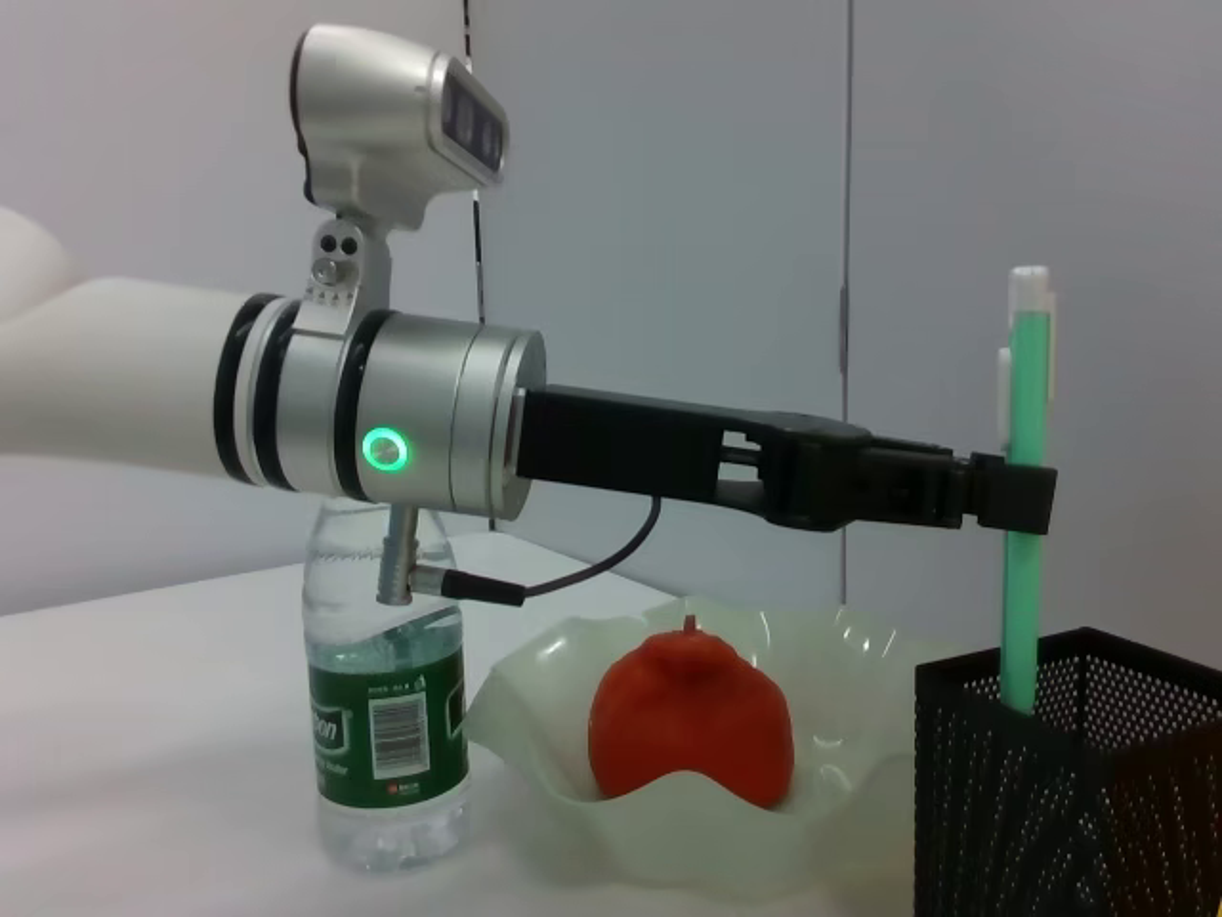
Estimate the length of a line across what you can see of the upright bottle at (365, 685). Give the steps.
Real span ≈ 5.6 cm
Endpoints: (309, 688), (462, 680)
Apparent span = sqrt((462 - 309)^2 + (688 - 680)^2) = 153 px
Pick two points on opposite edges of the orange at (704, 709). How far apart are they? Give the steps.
Real span ≈ 8.3 cm
Endpoints: (591, 703), (790, 715)
Apparent span = sqrt((790 - 591)^2 + (715 - 703)^2) = 199 px
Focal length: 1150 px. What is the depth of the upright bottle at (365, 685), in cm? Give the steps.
Distance = focal length * real span / apparent span = 1150 * 5.6 / 153 = 42.1 cm
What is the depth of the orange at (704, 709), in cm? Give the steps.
Distance = focal length * real span / apparent span = 1150 * 8.3 / 199 = 48.0 cm
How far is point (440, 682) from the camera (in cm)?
43.8
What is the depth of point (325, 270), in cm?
33.6
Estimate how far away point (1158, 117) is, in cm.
48.6
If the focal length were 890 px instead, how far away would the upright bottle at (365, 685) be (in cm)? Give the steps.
Distance = focal length * real span / apparent span = 890 * 5.6 / 153 = 32.6 cm
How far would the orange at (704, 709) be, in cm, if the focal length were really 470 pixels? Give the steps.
Distance = focal length * real span / apparent span = 470 * 8.3 / 199 = 19.6 cm
